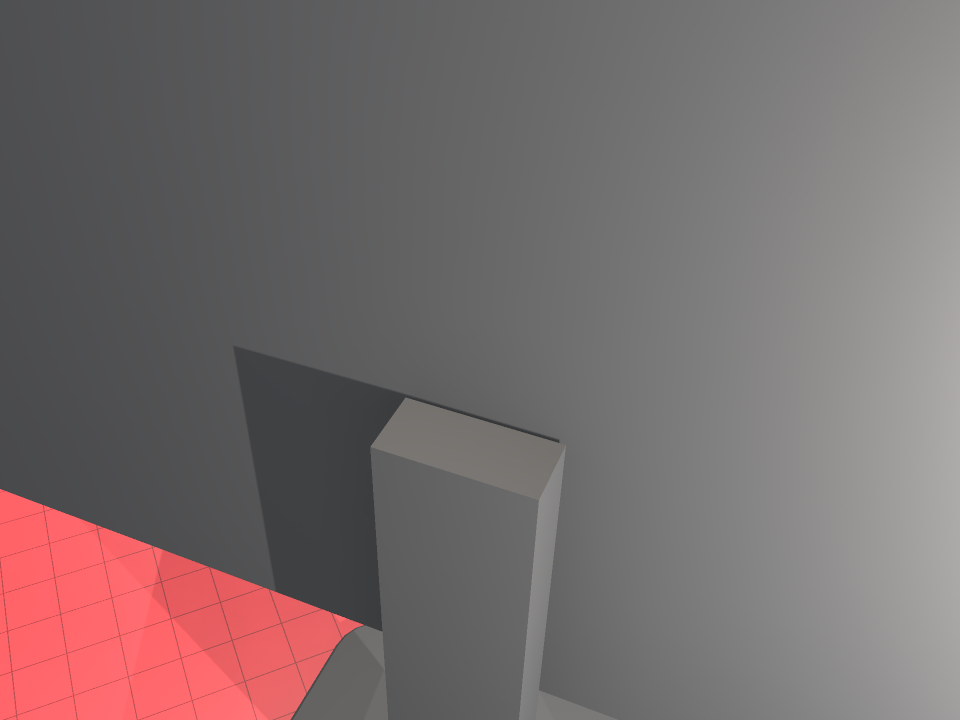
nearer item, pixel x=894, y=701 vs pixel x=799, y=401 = pixel x=799, y=401
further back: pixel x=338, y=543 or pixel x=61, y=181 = pixel x=338, y=543
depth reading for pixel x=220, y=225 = 12 inches
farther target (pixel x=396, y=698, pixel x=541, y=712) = pixel x=541, y=712
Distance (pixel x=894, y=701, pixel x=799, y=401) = 5 inches
